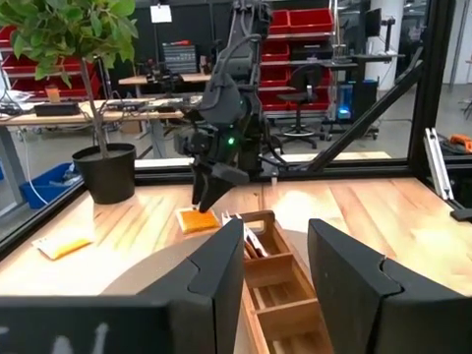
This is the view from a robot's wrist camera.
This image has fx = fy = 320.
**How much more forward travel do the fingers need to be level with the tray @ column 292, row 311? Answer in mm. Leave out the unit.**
140

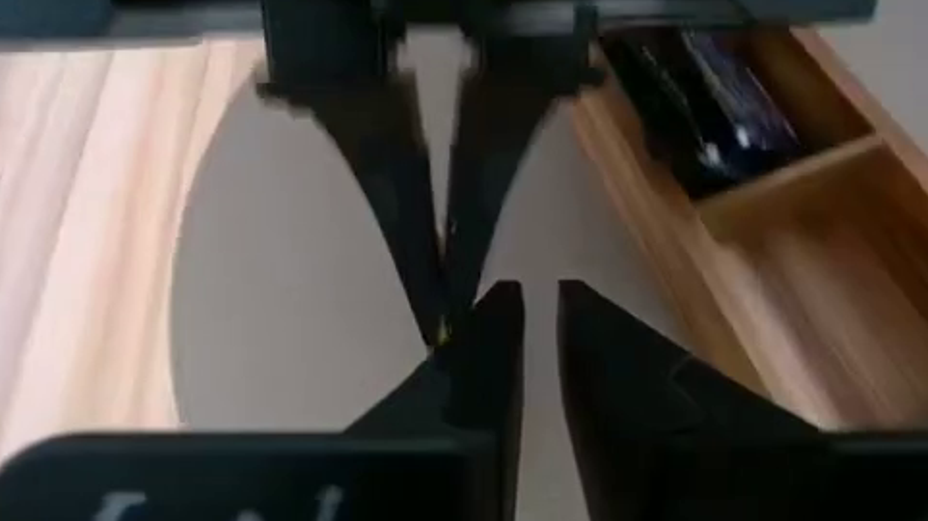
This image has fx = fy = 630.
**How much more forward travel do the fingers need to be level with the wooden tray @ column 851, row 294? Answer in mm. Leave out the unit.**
90

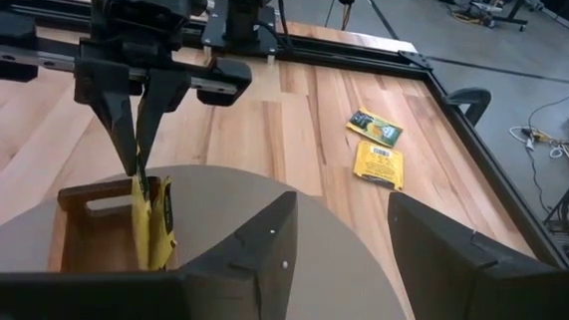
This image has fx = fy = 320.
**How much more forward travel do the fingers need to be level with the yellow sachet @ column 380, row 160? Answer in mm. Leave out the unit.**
309

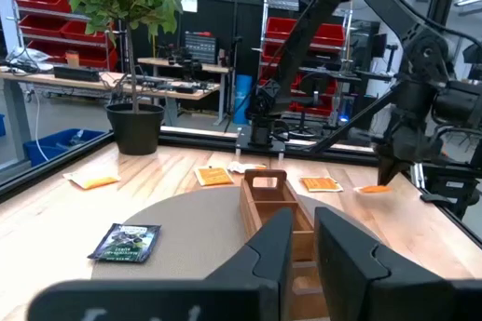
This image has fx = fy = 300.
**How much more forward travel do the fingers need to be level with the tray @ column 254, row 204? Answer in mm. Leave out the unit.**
273

